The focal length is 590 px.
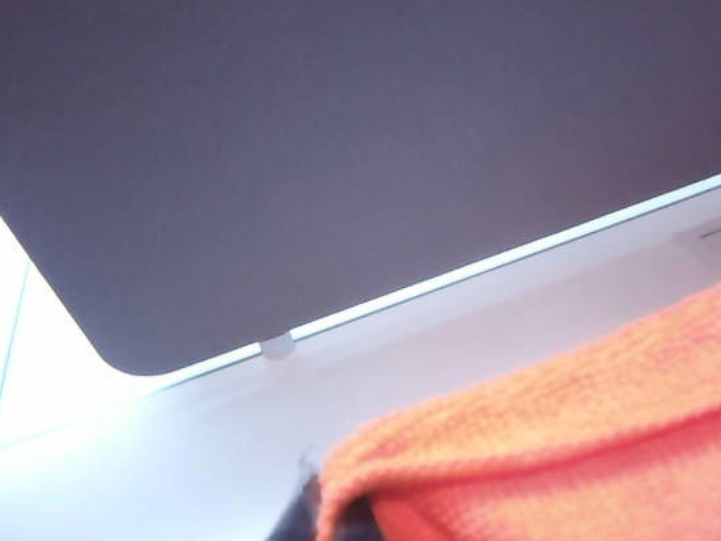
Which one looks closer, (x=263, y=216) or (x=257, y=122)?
(x=257, y=122)

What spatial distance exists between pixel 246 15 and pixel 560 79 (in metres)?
0.189

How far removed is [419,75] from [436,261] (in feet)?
0.438

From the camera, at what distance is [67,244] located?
32.6cm

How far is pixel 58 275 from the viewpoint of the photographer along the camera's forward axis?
1.100 feet

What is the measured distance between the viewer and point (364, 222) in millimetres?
374

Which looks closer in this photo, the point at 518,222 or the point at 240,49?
the point at 240,49

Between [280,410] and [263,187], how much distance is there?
145 millimetres

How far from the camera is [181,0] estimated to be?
274 mm

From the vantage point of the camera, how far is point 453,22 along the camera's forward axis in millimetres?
316

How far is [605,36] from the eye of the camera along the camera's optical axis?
34.6 centimetres

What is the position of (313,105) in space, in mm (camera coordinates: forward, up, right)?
(320, 89, -25)

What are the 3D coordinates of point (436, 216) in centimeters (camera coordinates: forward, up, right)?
(38.9, 3.5, 5.0)

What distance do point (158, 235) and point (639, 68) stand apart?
1.012 ft

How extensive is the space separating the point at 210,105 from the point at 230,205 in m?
0.059

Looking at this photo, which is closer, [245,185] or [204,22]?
[204,22]

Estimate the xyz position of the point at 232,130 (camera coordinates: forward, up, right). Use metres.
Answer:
(0.315, 0.074, -0.067)

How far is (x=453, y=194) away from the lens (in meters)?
0.382

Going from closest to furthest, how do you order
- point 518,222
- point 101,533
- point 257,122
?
point 257,122 < point 101,533 < point 518,222

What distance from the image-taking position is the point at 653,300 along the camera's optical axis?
1.300ft

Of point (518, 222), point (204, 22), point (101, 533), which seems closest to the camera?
point (204, 22)

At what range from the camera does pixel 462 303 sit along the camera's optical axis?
16.86 inches

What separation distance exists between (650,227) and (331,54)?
0.950 feet
